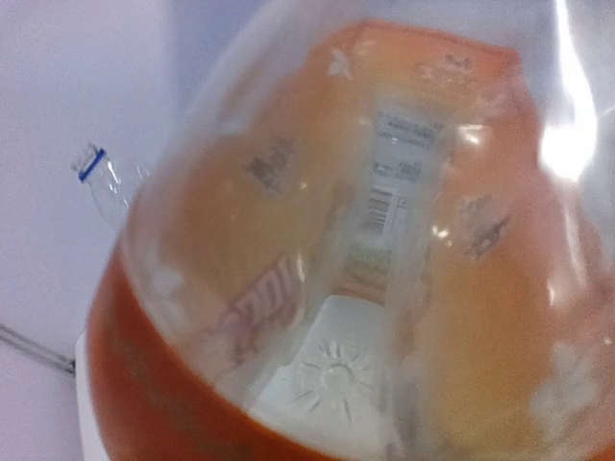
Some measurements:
Q1. Find the distance between pixel (97, 183) and the camera. Use cm. Return JSON.
A1. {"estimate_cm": 21.3}

Q2. Does pixel (192, 106) lie beyond 90 cm of the camera? Return JSON.
A2. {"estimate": false}

Q3. What's the z-distance of pixel (182, 64) from the camera? Use cm. Return JSON.
A3. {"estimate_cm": 52.8}

Q4. Tell me the distance between the camera and pixel (44, 197). Use cm. Return JSON.
A4. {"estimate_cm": 46.6}

Q5. What's the z-distance of pixel (39, 257) from the camera? Use cm. Return JSON.
A5. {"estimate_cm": 49.2}

Q6. How far off is pixel (135, 109) from whoever took this picture? Use cm. Return JSON.
A6. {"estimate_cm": 51.4}

Q7. What depth does the camera see pixel (73, 410) at? Use cm. Return JSON.
A7. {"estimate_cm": 48.9}

Q8. Please compute the straight-line distance between pixel (192, 106) and pixel (182, 64). Use cm. Return JSON.
A8. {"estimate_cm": 8.4}

